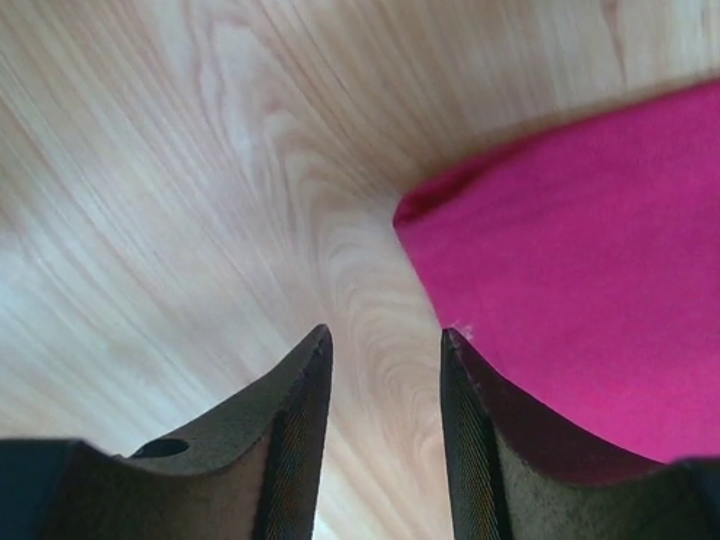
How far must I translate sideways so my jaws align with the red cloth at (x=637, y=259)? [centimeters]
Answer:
7.7 centimetres to the right
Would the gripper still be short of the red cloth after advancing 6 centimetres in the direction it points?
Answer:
no
